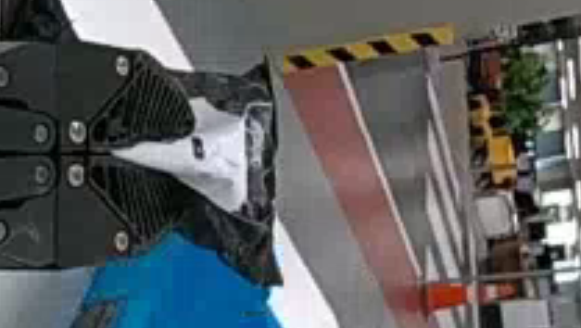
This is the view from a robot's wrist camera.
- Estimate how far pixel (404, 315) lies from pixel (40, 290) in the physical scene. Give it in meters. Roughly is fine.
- 4.1 metres
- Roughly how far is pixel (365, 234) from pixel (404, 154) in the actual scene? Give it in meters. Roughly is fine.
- 1.4 metres
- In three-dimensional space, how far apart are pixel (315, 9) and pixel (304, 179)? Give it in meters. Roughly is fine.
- 0.8 metres
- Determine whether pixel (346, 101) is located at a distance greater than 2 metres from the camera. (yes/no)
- Yes
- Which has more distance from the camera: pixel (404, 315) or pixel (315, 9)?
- Pixel (404, 315)
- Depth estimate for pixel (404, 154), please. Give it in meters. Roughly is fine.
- 5.0 metres
